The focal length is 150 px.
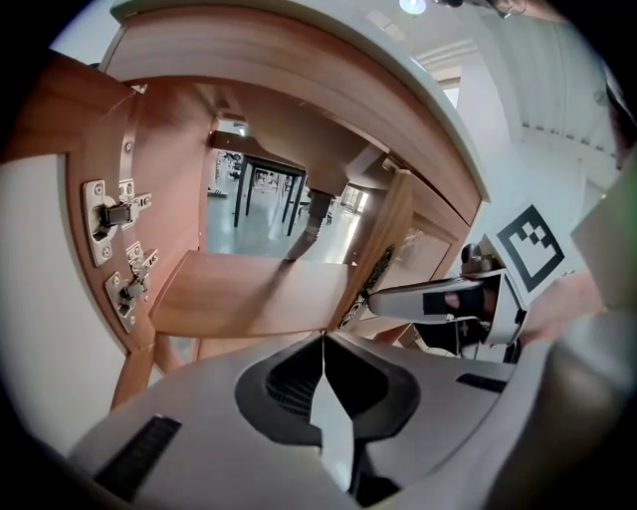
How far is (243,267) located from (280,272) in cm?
8.5

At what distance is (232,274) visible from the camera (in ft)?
0.930

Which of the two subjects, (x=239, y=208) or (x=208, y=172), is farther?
(x=239, y=208)

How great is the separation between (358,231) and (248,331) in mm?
559

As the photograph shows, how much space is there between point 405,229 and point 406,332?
0.861m

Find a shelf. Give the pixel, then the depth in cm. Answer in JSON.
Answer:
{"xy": [250, 294], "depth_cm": 25.7}

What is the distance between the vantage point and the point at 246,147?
1.088 feet

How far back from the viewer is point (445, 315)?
0.106 meters

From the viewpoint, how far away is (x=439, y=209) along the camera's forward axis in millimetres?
176

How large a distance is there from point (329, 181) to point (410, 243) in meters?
0.163

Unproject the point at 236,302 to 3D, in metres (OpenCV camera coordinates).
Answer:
(-0.142, 0.084, 0.230)

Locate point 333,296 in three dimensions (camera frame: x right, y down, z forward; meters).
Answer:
(0.032, 0.098, 0.332)

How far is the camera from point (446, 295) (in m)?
0.106

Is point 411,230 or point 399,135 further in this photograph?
point 411,230

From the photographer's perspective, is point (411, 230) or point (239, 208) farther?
point (239, 208)

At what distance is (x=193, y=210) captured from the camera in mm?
294

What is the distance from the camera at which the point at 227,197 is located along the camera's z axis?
5.036 ft

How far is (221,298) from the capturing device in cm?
22.4
